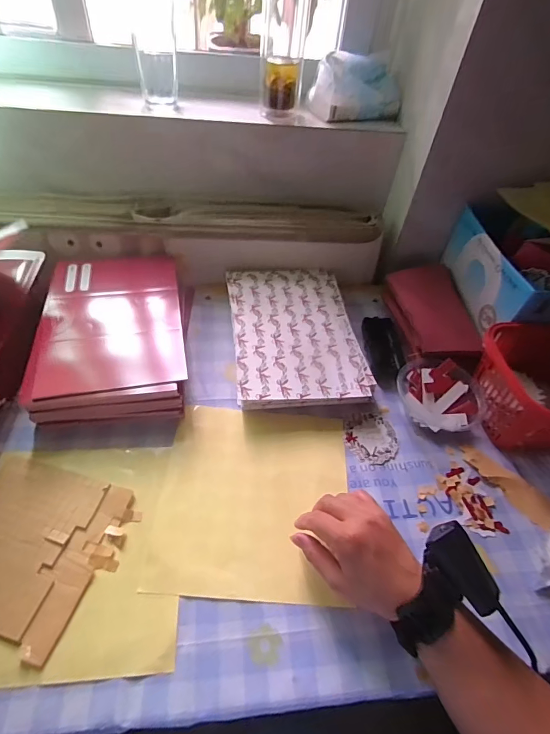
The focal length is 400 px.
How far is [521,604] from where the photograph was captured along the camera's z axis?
1.343 ft

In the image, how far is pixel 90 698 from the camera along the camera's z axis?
33.0 centimetres

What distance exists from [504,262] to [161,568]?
566 millimetres

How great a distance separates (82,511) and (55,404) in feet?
0.421

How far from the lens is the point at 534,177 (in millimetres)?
592

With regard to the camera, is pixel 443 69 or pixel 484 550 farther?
pixel 443 69

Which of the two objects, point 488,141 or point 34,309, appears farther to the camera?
point 488,141

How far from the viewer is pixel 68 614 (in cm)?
36.6

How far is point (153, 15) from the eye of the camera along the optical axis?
81.2 cm

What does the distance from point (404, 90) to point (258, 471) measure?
0.633m

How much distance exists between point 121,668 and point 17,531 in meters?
0.170

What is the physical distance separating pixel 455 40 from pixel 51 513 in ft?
2.384

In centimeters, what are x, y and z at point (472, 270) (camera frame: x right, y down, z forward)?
(30.3, -14.8, 60.8)

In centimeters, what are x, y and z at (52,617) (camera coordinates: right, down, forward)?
(-20.3, 22.8, 36.1)

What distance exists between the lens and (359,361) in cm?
55.8

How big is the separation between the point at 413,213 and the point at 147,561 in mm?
621

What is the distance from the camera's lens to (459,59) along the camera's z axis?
487 millimetres

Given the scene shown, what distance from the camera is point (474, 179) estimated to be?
627 mm

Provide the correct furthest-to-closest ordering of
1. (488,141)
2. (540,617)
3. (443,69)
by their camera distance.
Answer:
(488,141) → (443,69) → (540,617)

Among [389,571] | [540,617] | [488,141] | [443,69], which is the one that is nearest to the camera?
[389,571]

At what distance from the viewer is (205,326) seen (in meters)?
0.639

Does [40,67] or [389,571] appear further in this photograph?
[40,67]

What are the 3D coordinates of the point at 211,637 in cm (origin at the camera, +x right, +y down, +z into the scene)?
(-5.8, 24.9, 36.5)
